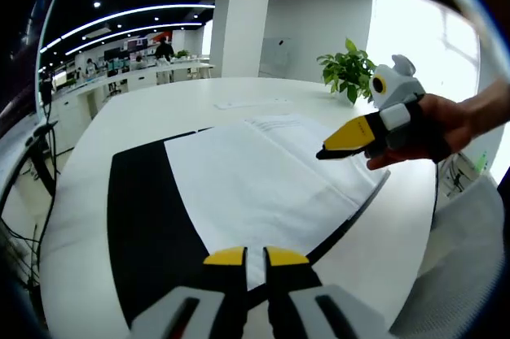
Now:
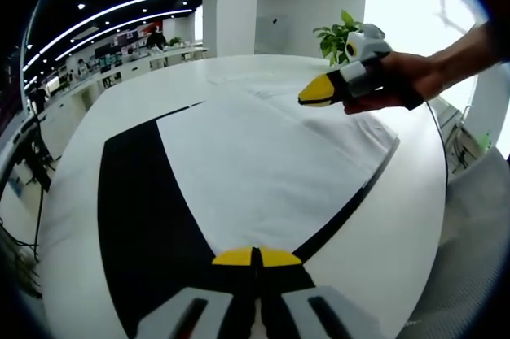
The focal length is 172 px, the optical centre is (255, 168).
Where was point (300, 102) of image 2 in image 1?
moved
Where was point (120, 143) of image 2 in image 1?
[129, 160]
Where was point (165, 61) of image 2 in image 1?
[171, 73]
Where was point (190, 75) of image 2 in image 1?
[196, 95]
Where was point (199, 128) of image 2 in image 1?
[204, 155]
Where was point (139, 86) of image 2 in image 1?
[146, 100]
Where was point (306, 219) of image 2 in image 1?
[295, 245]
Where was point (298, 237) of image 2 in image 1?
hidden
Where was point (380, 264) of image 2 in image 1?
[359, 286]
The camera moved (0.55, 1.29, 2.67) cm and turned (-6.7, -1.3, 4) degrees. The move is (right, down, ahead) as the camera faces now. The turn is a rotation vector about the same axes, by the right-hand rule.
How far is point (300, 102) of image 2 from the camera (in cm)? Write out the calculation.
Match in image 1: it moved, so can't triangulate
Depth ≈ 21.2 cm
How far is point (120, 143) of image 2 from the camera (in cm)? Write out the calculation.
Match in image 1: (129, 160)
Lens distortion: too large to triangulate
Depth ≈ 21.7 cm
